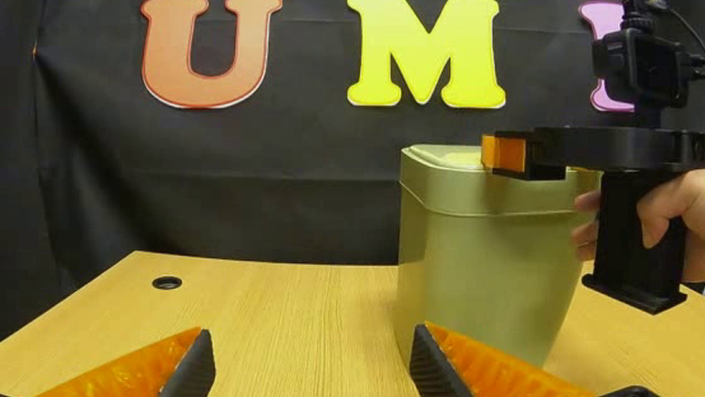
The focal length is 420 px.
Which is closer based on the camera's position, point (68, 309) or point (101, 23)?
point (68, 309)

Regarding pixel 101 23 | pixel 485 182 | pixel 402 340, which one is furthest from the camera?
pixel 101 23

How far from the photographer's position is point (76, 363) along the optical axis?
345 millimetres

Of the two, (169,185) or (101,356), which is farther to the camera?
(169,185)

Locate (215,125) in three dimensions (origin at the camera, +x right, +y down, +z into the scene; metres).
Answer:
(-0.253, -0.153, 0.713)

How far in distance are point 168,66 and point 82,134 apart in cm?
23.2

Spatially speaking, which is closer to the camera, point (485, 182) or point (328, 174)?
point (485, 182)

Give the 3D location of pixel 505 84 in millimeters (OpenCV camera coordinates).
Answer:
(320, -259, 767)

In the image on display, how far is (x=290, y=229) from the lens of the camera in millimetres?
768

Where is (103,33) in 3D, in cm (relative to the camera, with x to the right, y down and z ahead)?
(-48.6, -36.3, 63.0)

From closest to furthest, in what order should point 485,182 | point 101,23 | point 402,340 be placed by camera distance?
1. point 485,182
2. point 402,340
3. point 101,23

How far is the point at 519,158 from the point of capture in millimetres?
264

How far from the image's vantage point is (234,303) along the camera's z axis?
56.0 cm

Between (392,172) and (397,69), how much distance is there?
231mm

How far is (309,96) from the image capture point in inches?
29.19

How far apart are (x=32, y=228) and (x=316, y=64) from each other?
27.17 inches

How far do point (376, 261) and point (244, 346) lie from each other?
394mm

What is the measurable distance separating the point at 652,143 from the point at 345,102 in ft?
2.085

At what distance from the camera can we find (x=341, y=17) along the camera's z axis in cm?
73.3

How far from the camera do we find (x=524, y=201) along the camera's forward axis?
0.321m

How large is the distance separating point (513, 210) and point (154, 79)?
670 mm

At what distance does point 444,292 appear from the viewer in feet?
1.145

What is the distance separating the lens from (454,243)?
0.335m
